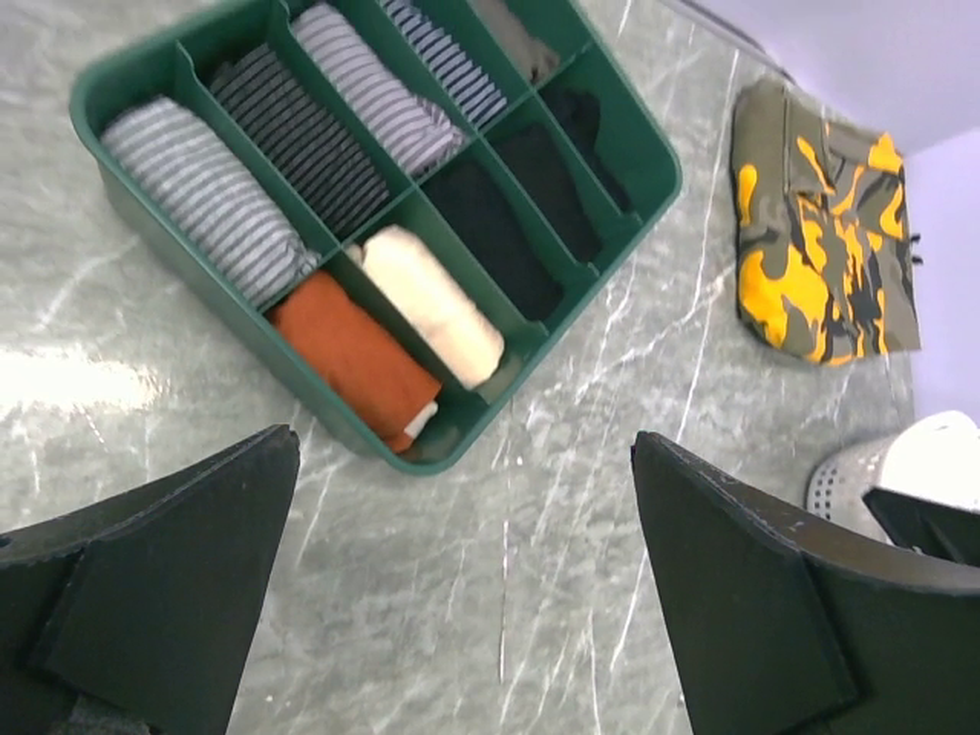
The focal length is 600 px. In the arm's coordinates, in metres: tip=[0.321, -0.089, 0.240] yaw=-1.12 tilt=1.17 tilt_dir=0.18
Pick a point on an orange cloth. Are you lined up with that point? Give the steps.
Orange cloth: pixel (345, 345)
Where the gripper would land if lowered straight down: (268, 470)
Gap right in the picture ≈ 0.019 m
Gap up in the picture ≈ 0.062 m
Picture right, in the arm's axes = (cos(yaw), sin(yaw)) = (cos(-1.12), sin(-1.12)) = (0.436, -0.900)
Picture up, in the arm's axes = (-sin(yaw), cos(yaw)) = (0.900, 0.436)
Move = gap right × picture right + gap up × picture up = 0.019 × (0.436, -0.900) + 0.062 × (0.900, 0.436) = (0.064, 0.010) m
Target = tip + move = (0.321, -0.089) + (0.064, 0.010) = (0.385, -0.079) m
Distance to move = √(0.064² + 0.010²) = 0.065 m
Lined up (within 0.02 m)? 0.065 ≥ 0.02, so no
